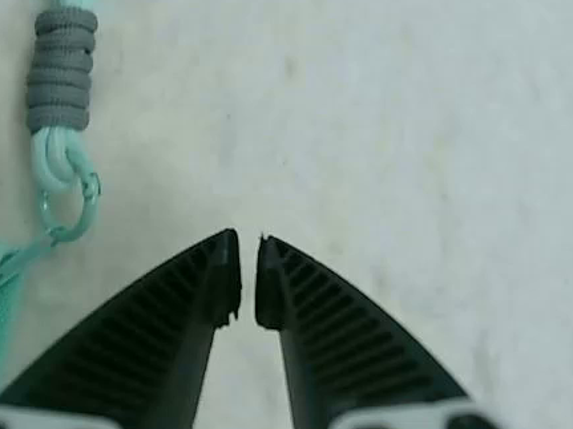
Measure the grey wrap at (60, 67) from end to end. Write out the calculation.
Real size ≈ 3.8 cm
Endpoints: (55, 124), (66, 7)
Size in the image = √((66 - 55)² + (124 - 7)²) = 118 px
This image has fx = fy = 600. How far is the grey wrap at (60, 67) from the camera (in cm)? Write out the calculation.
Depth = focal length × real size / size in the image = 600 × 3.8 / 118 = 19.3 cm
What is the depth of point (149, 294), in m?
0.114
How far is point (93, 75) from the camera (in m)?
0.194
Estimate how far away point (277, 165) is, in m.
0.194
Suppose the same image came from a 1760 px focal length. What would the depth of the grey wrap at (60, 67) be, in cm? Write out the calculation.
Depth = focal length × real size / size in the image = 1760 × 3.8 / 118 = 56.7 cm
